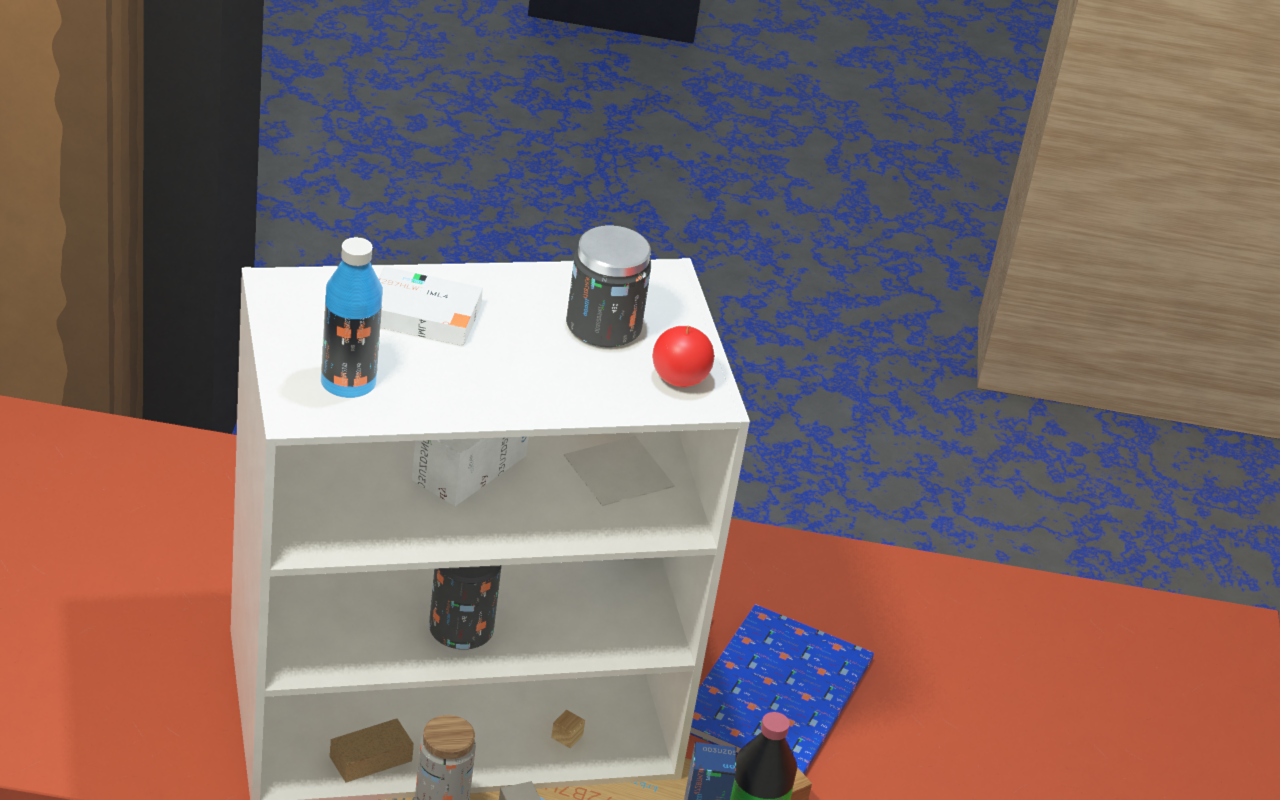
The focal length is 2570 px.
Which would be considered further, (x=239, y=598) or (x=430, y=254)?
(x=430, y=254)

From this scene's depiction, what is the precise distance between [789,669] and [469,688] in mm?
402

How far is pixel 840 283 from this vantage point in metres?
5.00

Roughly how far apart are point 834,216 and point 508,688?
2266 millimetres

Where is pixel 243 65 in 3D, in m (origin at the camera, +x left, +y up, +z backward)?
(0.613, 0.517, -3.971)

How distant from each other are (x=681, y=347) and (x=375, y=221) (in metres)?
2.37

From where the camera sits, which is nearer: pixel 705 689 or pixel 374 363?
pixel 374 363

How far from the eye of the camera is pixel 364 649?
287.6 centimetres

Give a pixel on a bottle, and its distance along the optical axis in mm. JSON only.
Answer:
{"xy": [352, 323], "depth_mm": 2590}

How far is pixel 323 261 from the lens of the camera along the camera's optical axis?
15.927 feet

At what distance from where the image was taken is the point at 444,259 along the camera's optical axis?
4.91 metres

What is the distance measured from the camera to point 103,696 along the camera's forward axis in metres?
3.03

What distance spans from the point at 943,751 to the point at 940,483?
1468 millimetres

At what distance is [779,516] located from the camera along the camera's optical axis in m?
4.44

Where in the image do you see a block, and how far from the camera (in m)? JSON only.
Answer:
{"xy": [568, 728], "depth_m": 3.030}

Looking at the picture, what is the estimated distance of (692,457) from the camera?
2.90m

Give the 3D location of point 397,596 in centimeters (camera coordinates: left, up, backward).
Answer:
(27.8, -22.6, -294.9)

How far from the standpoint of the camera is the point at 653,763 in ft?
9.98

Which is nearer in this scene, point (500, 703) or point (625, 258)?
point (625, 258)
